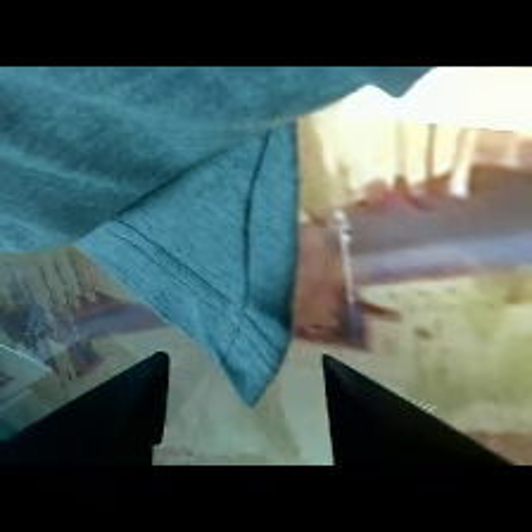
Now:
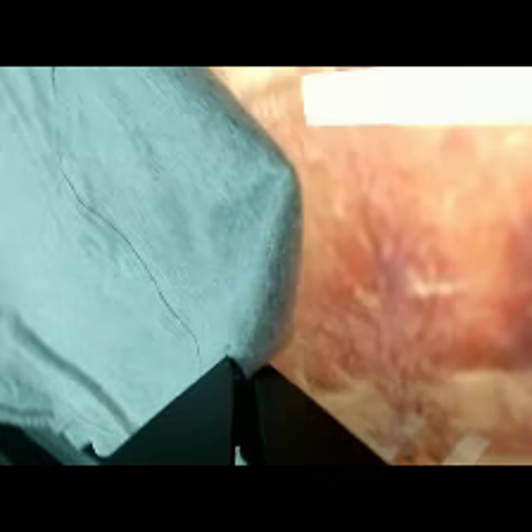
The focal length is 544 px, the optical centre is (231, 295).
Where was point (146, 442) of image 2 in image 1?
on the gripper
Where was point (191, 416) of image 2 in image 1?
on the gripper
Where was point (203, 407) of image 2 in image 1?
on the gripper
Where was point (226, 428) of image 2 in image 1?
on the gripper
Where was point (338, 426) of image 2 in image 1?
on the gripper
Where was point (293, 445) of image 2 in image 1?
on the gripper
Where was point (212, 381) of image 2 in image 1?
on the gripper
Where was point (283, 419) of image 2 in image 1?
on the gripper
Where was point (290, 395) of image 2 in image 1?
on the gripper
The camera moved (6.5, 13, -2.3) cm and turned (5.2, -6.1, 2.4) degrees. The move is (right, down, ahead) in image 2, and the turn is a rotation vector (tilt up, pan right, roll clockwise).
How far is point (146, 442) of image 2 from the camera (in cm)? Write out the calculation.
Match in image 1: it moves with the camera, so can't triangulate
Depth by eye ≈ 12.7 cm
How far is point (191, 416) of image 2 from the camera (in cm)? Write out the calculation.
Match in image 1: it moves with the camera, so can't triangulate
Depth by eye ≈ 14.1 cm
